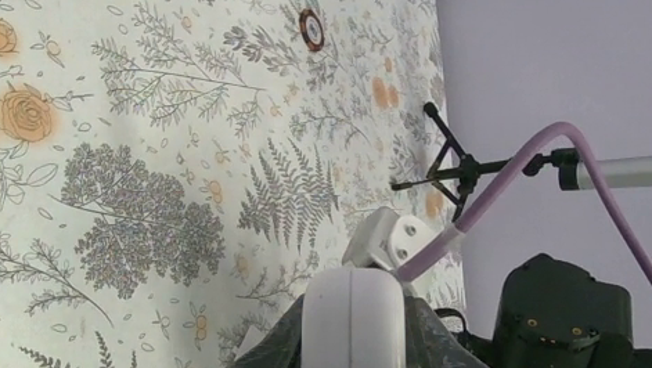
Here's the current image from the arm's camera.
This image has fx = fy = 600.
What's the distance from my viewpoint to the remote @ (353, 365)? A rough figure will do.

Approximately 9 cm.

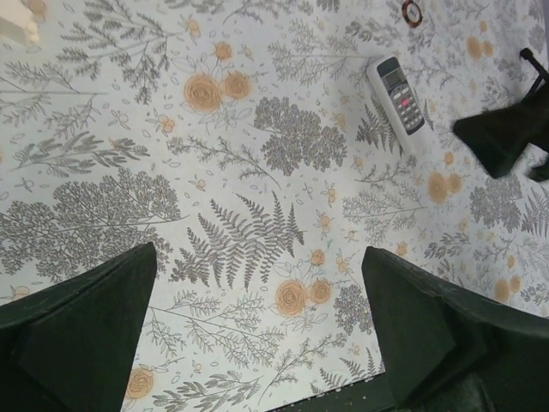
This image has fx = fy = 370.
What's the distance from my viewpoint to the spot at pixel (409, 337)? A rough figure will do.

Approximately 11 cm.

